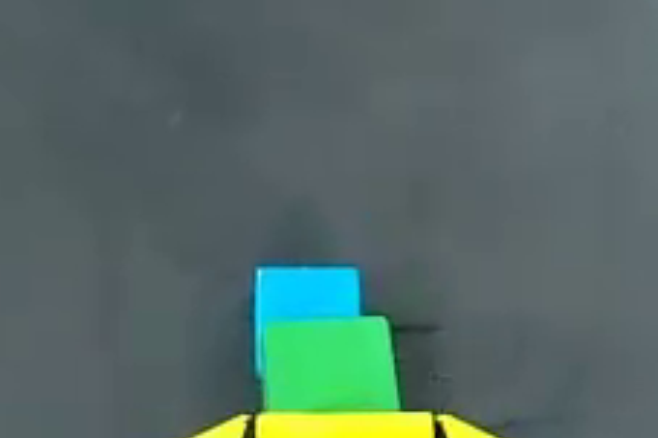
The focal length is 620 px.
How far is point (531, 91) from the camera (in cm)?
24.7
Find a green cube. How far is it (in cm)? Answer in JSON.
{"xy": [326, 366], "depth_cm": 13.5}
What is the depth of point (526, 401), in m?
0.195
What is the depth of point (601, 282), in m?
0.217
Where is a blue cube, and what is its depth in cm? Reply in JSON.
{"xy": [285, 294], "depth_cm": 16.9}
